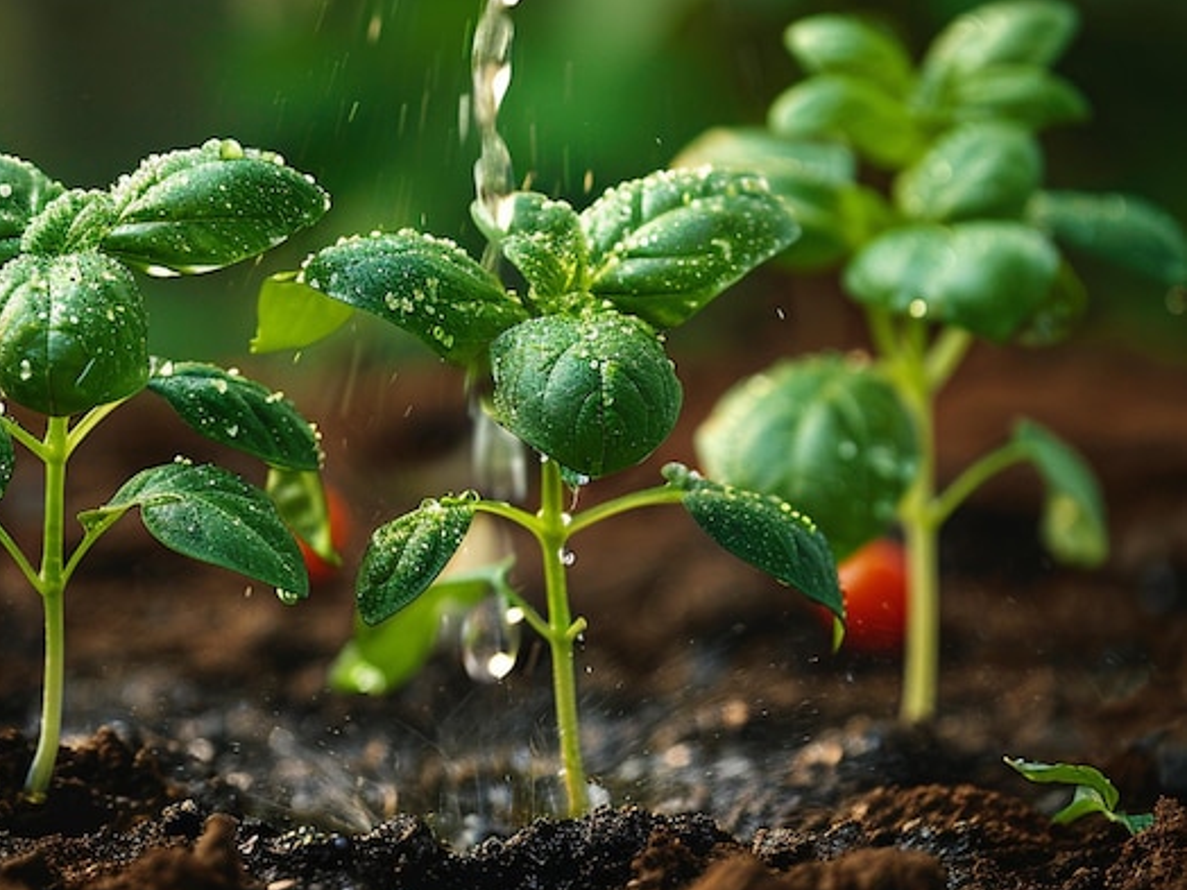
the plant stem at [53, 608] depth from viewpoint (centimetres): 47.6
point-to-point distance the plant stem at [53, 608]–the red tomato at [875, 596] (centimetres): 22.6
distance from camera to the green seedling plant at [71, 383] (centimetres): 43.6
